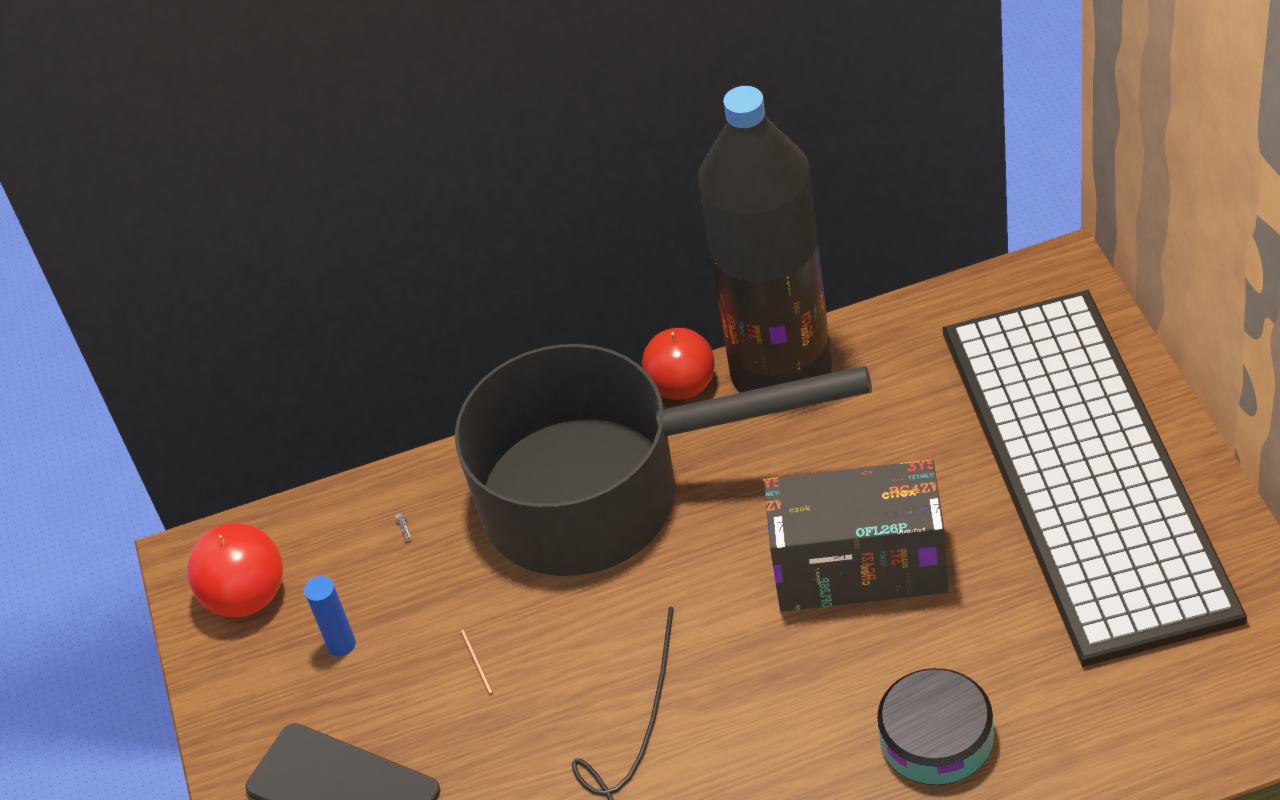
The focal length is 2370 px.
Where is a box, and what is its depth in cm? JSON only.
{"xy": [856, 535], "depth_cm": 180.4}
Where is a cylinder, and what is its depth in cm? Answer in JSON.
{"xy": [330, 615], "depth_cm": 186.2}
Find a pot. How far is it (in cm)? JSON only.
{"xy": [589, 445], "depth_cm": 200.5}
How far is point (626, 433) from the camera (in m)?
2.008
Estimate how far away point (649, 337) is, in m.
2.373
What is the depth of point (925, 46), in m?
2.205
